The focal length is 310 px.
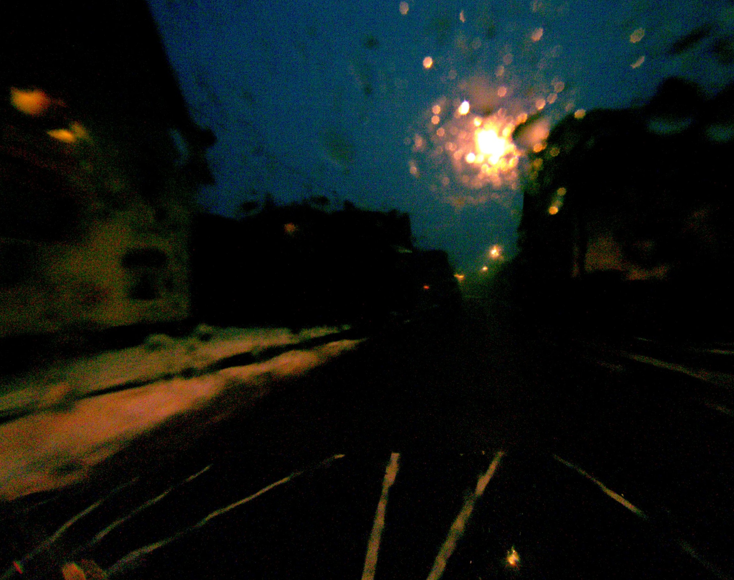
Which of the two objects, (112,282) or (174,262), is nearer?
(112,282)

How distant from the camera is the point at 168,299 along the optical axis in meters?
10.0

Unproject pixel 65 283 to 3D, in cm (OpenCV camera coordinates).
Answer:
(-601, -11, 685)

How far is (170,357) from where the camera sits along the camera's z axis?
7249 millimetres

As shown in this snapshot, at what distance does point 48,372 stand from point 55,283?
1.69 meters

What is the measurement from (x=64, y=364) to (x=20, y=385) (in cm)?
113

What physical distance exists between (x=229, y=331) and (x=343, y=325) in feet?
16.1

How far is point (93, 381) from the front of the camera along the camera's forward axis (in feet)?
18.3

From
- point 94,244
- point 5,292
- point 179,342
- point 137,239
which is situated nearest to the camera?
point 5,292

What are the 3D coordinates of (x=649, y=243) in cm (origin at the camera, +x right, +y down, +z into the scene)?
(1380, -228, 1399)

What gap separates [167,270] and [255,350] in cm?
412

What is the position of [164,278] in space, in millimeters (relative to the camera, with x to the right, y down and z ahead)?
(-5950, -306, 9822)

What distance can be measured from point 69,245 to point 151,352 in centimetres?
311

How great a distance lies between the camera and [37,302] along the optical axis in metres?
6.32

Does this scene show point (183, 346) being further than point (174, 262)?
No

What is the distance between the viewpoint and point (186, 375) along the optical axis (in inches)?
242

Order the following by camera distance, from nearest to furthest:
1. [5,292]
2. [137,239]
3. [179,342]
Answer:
[5,292]
[137,239]
[179,342]

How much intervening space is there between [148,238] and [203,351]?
3796 millimetres

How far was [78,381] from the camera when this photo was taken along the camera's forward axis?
5.52 metres

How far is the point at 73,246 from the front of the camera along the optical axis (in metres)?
5.54

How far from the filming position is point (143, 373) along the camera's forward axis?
598cm

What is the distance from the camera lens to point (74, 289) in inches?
276
